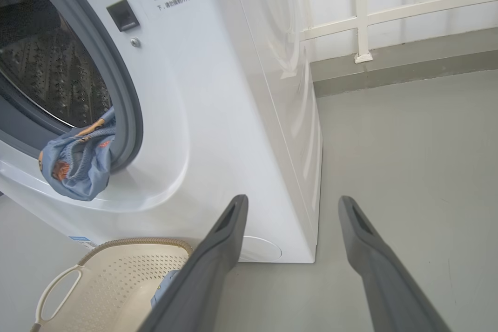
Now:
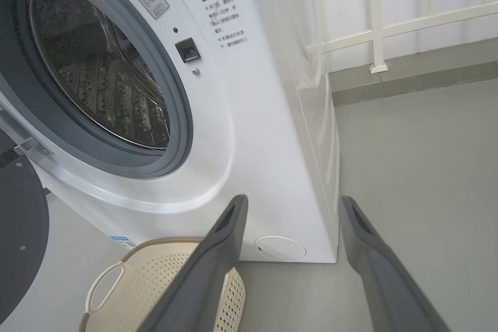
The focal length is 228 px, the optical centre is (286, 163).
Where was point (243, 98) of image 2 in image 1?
[192, 75]
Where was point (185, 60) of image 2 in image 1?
[120, 28]
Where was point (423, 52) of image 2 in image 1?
[409, 43]
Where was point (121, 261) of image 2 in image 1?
[78, 265]
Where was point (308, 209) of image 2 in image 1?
[280, 207]
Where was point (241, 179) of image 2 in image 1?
[201, 174]
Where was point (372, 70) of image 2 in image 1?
[356, 59]
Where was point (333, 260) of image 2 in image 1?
[310, 259]
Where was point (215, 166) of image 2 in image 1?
[172, 159]
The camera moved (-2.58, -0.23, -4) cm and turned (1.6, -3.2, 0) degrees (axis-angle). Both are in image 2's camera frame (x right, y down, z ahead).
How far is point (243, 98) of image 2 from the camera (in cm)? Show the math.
Match in image 1: (192, 75)
Lens distortion: small
Corrected for the turn = (192, 75) rotated by (-1.6, 3.2, 0) degrees = (207, 84)
Shift in x = 207 - 243 = -36 px
Pixels from centre = 207 - 286 = -79 px
Depth = (focal length * move right - pixels from centre * move ahead) / shift = (228 * (-2.58) - (-79) * (-4)) / (-36) = (-588.24 - 316) / (-36) = -904.24 / (-36) = 25.1 cm
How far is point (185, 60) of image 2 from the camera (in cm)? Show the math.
Match in image 1: (120, 28)
Lens distortion: too large to triangulate
Depth by eye: about 24.7 cm
